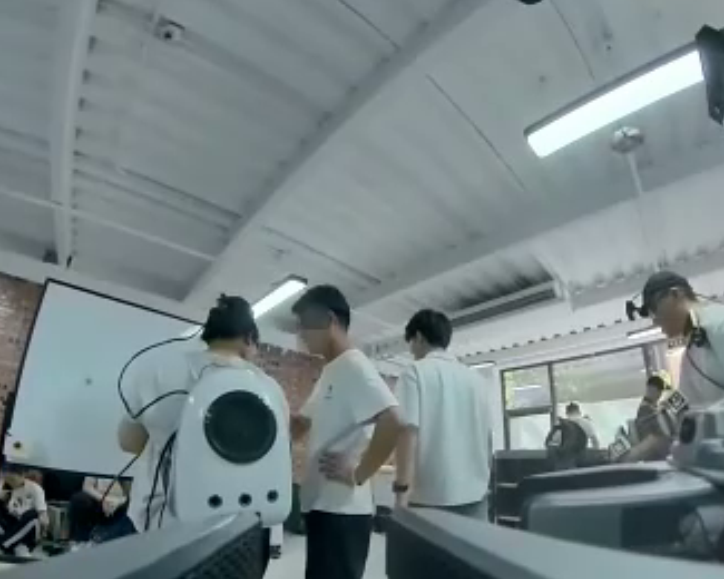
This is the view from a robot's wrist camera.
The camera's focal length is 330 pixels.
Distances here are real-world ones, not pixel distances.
- need distance the spot at (85, 163) to the spot at (250, 90)
Round it.
- 1.4 meters
- Need depth of the spot at (571, 239) from the camera. Round it.
- 2.7 meters
- i need the depth for the spot at (85, 163)
Round it.
- 2.0 meters
- Give me the range from the camera to the spot at (406, 179). Round it.
- 2.3 meters
- Depth reading at the spot at (281, 183)? Round it.
- 2.1 meters
- Measure the spot at (281, 183) to the spot at (112, 366), straight line. Round it.
- 1.5 meters
- Straight-line distance, the spot at (406, 179) to the spot at (571, 239)? Round it.
- 1.6 meters
